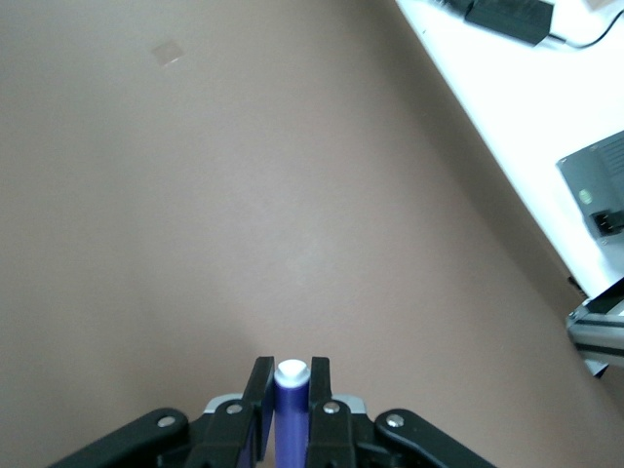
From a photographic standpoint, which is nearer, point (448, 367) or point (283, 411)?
point (283, 411)

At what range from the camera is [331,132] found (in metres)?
0.427

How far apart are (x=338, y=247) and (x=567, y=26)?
0.443m

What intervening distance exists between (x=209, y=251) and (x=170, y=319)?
0.252 feet

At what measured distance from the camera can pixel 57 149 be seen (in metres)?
0.383

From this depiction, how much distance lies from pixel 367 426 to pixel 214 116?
374mm

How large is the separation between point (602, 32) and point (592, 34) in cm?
1.5

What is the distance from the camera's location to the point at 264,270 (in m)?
0.392

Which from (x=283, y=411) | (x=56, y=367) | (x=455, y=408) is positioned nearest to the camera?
(x=283, y=411)

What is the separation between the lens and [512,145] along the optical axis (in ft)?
1.521

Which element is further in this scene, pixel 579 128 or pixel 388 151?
pixel 579 128

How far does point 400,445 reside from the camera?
0.329 feet

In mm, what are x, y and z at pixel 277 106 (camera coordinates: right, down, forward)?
(-42, -148, 423)

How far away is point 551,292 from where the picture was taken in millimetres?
428

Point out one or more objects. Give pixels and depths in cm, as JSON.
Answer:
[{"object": "pen", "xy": [291, 409], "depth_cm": 14.2}]

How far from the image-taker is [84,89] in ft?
1.302

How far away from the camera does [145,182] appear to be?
15.35 inches

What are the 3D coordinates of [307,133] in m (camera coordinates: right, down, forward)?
(-0.008, -0.118, 0.423)
